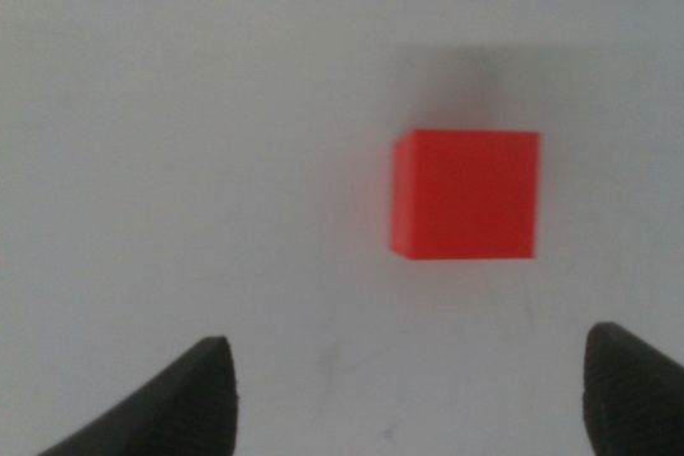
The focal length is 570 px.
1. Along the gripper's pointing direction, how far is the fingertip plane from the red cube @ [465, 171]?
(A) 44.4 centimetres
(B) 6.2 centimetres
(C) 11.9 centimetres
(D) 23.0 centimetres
(C) 11.9 centimetres
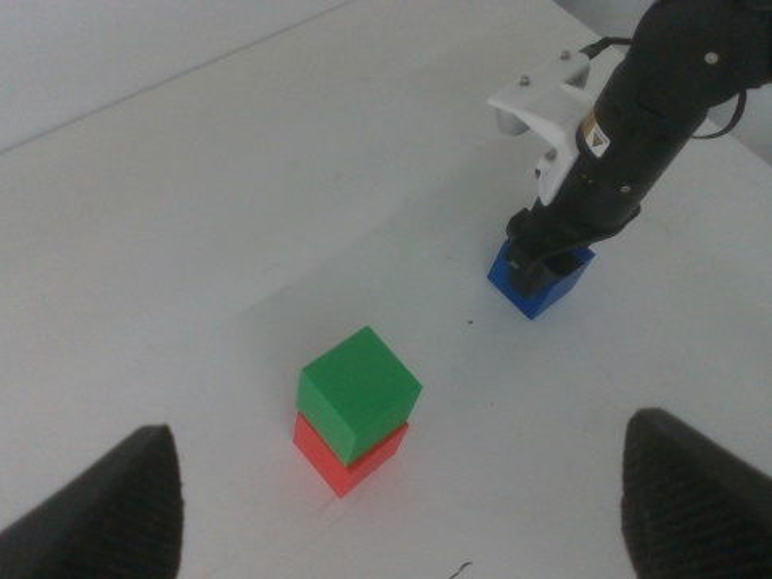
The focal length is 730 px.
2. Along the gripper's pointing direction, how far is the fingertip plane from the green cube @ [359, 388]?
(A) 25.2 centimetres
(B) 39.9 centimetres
(A) 25.2 centimetres
